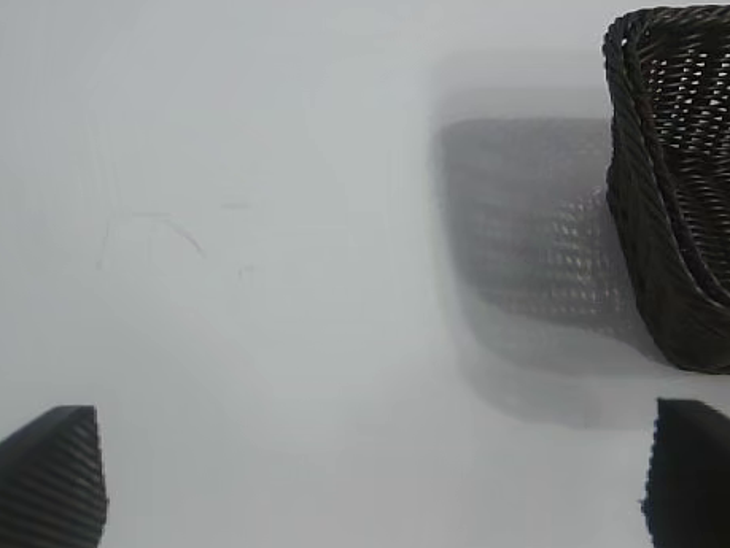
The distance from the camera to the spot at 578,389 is 15.7 inches.
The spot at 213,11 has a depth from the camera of 21.8 inches.
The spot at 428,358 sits 15.9 inches from the camera.
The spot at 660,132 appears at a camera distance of 18.4 inches.
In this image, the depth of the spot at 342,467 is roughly 14.5 inches.
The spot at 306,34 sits 21.5 inches from the camera.
